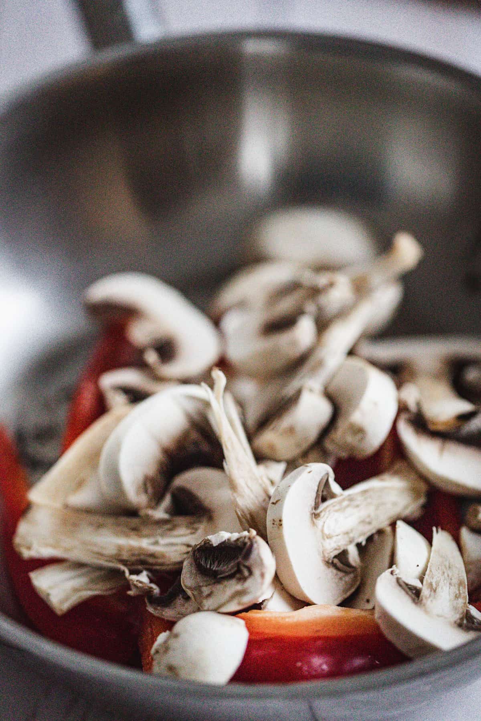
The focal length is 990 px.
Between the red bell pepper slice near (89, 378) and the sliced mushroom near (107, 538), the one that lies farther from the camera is the red bell pepper slice.
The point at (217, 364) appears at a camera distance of 13 in.
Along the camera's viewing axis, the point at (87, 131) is 14 in out.
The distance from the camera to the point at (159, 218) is 14 in.
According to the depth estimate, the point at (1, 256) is 13 in from the camera.
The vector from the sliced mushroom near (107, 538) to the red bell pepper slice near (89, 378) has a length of 3 in.
